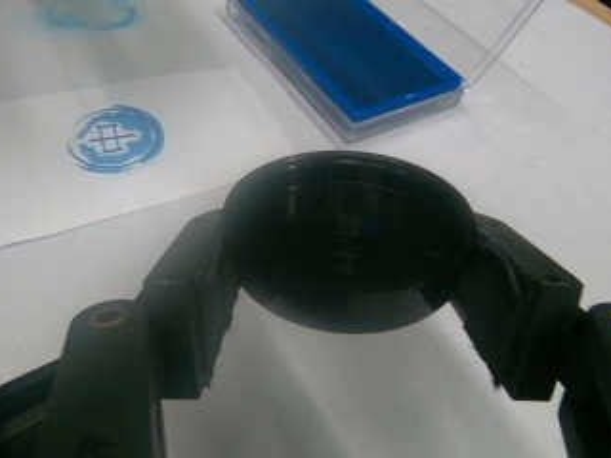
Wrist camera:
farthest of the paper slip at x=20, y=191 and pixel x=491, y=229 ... The paper slip at x=20, y=191
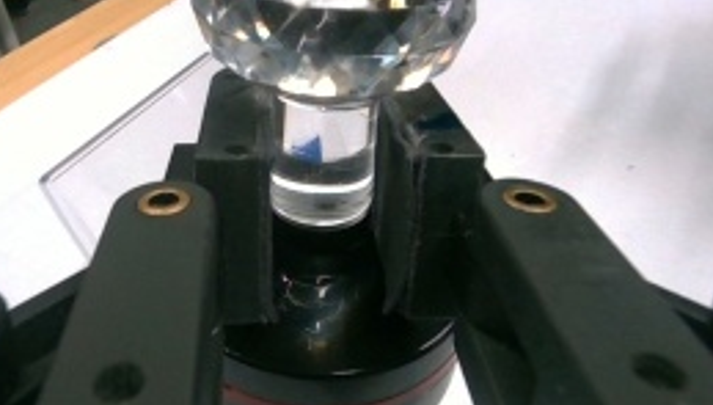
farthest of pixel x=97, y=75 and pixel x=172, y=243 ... Pixel x=97, y=75
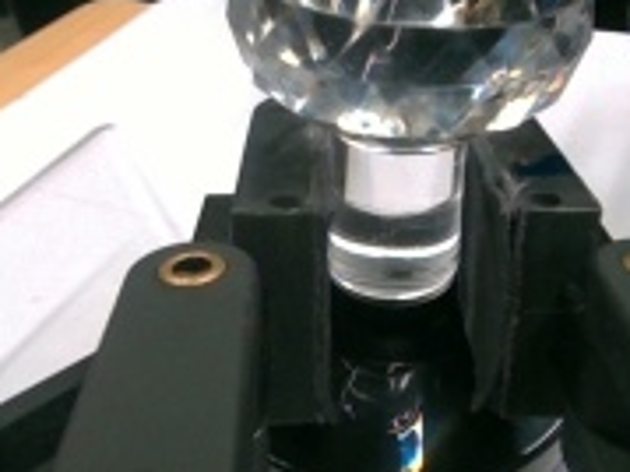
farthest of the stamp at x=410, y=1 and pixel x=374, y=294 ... Pixel x=374, y=294
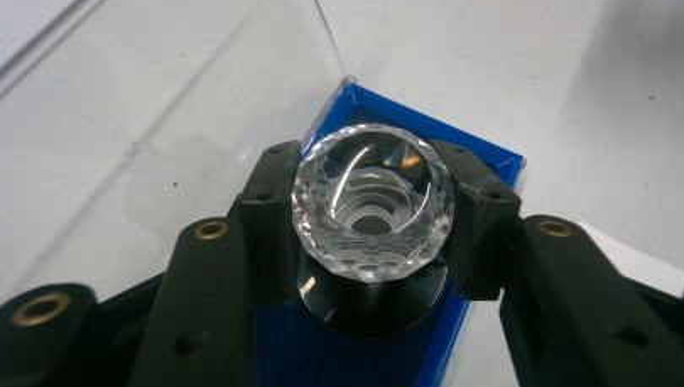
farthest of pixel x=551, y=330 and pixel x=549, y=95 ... Pixel x=549, y=95
